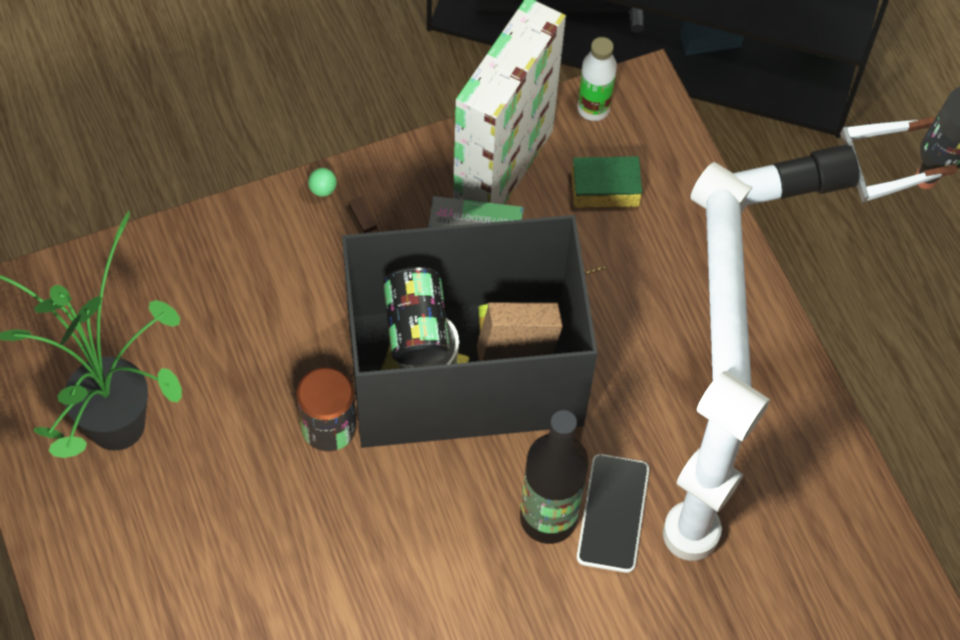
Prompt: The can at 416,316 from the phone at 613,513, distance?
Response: 1.2 ft

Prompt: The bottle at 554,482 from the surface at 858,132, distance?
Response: 2.0 ft

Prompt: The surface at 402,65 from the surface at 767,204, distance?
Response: 2.6 ft

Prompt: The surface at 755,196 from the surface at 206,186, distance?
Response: 5.1 ft

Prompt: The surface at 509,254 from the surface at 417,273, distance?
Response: 0.5 ft

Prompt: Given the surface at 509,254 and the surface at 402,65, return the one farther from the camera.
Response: the surface at 402,65

